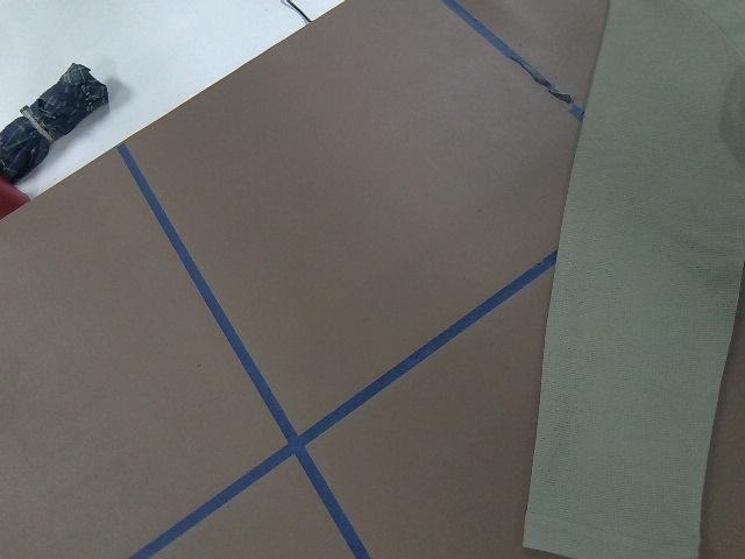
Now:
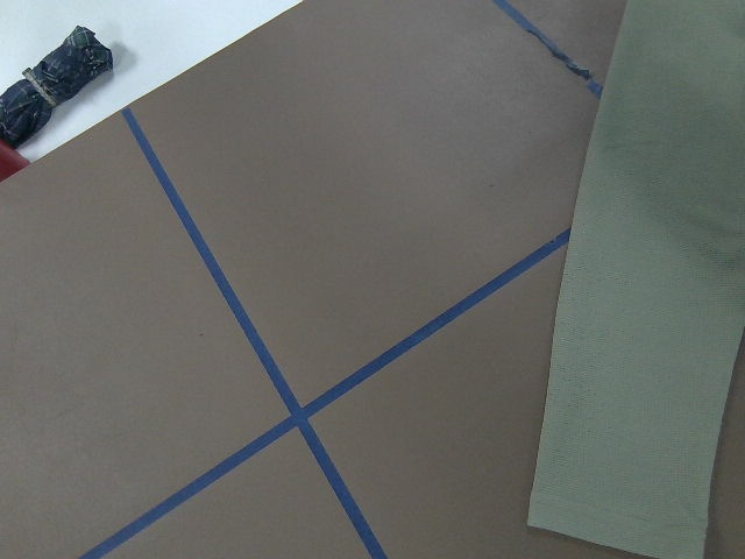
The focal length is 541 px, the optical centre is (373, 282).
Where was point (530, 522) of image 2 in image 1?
[525, 543]
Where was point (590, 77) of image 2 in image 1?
[572, 101]
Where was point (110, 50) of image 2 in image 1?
[105, 86]
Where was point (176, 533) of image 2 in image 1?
out of view
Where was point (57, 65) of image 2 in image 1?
[54, 102]
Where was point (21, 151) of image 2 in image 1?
[20, 187]
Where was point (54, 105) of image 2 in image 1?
[51, 140]
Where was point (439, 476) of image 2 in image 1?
[435, 500]
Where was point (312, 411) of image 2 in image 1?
[309, 439]
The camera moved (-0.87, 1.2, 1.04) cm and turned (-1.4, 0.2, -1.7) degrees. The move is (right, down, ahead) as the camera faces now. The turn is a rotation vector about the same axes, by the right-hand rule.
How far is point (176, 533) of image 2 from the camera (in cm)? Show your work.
Same point in image 1: out of view, so can't triangulate
Depth ≈ 43.0 cm
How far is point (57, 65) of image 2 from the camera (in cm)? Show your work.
Same point in image 1: (54, 102)
Lens distortion: small
Without the rotation = (54, 102) rotated by (1.4, -0.2, 1.7) degrees = (54, 77)
Disparity in y = 77 - 65 = 12 px
Pixels from centre = 77 - 282 = -205 px
Depth = (focal length × move down - pixels from centre × move ahead) / disparity = (541 × 1.2 - (-205) × 1.04) / 12 = (649.2 - (-213.2)) / 12 = 862.4 / 12 = 71.9 cm
